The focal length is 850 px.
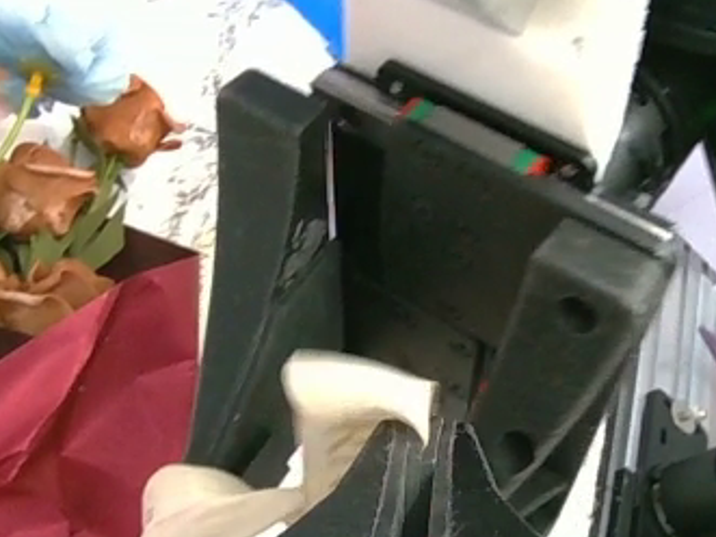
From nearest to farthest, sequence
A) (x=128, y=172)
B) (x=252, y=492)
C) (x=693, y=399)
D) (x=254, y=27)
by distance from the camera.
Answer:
(x=252, y=492) < (x=128, y=172) < (x=254, y=27) < (x=693, y=399)

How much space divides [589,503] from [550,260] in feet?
1.500

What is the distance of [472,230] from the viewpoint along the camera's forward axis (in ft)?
0.548

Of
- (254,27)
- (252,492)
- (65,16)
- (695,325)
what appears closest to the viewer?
(252,492)

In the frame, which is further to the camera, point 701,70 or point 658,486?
point 658,486

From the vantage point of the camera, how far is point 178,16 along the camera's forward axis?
53.8 centimetres

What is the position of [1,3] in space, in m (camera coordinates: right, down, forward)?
(-0.117, -0.087, 0.305)

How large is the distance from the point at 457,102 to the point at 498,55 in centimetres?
1.6

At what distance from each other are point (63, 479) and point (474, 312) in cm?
19.4

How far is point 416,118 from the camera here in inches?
6.46

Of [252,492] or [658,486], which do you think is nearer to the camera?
[252,492]

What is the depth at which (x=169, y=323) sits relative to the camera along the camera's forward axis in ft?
1.106

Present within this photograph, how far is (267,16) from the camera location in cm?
59.0

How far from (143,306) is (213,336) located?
0.491 feet

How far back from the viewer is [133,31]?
50.9cm

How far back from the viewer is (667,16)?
0.190 m

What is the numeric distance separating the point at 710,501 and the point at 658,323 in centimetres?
20.7

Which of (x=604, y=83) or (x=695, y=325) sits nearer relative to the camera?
(x=604, y=83)

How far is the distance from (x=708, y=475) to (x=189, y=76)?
41.9 centimetres

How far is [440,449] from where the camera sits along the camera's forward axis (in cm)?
12.2

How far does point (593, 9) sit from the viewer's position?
0.436ft

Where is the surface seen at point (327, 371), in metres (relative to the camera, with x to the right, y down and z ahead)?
(-0.006, 0.020, 0.168)

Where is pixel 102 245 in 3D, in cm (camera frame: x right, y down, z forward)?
(-10.9, -0.9, 38.6)
